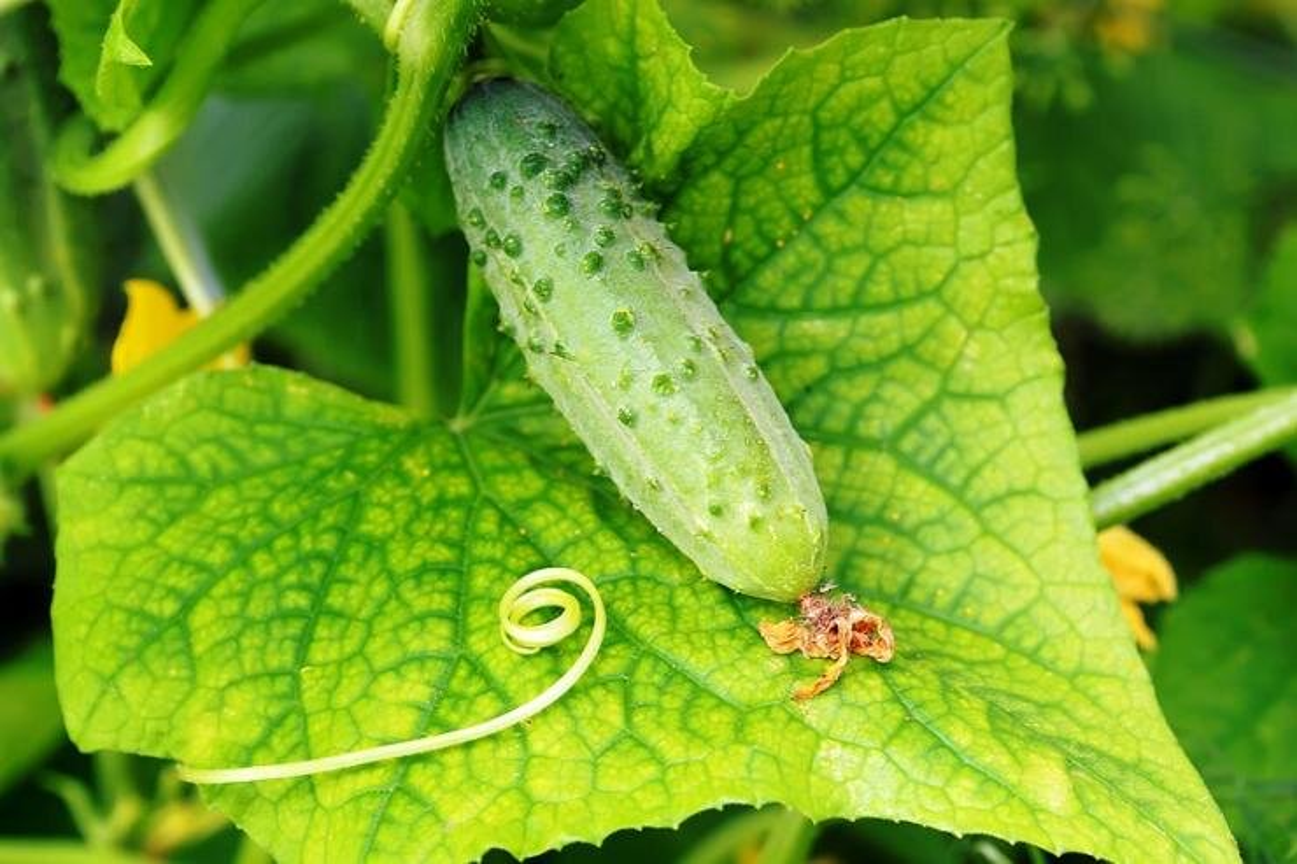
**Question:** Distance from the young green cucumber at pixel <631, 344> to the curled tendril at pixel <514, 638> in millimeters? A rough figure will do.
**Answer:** About 49 mm apart.

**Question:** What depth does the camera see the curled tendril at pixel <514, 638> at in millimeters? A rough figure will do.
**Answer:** 395 mm from the camera.

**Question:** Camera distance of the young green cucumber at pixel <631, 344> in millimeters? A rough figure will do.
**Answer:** Around 388 mm.

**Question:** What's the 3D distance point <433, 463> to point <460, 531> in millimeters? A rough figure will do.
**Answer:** They're about 16 mm apart.

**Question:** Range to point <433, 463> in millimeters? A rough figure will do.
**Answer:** Maybe 422 mm.

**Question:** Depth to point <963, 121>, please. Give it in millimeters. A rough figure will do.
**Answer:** It's about 418 mm away.

